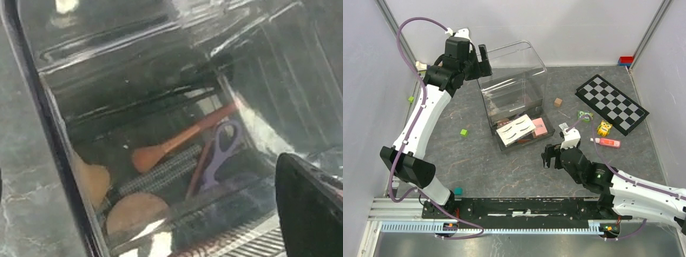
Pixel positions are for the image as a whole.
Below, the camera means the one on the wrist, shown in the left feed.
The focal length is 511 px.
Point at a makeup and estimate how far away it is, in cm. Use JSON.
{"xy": [139, 212], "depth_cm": 43.2}
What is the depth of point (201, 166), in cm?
45.0
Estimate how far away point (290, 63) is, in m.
0.335
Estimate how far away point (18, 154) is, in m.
0.446
